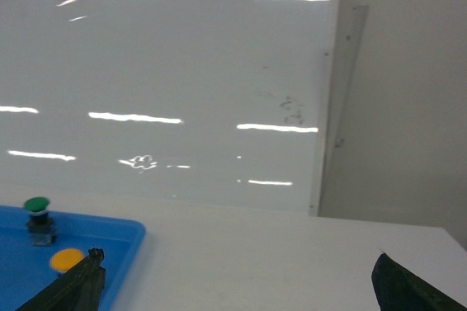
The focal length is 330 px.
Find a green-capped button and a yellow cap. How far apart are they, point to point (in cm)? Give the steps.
Green-capped button: pixel (35, 204), depth: about 51.0 cm
Yellow cap: pixel (66, 258), depth: about 41.0 cm
Difference across the image: about 11.3 cm
Depth difference = 51.0 - 41.0 = 10.0 cm
Straight-line distance = sqrt(difference across the image^2 + depth difference^2) = sqrt(11.3^2 + 10.0^2) = 15.1 cm
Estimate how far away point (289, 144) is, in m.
0.692
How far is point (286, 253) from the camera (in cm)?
57.5
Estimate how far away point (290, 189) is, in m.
0.701
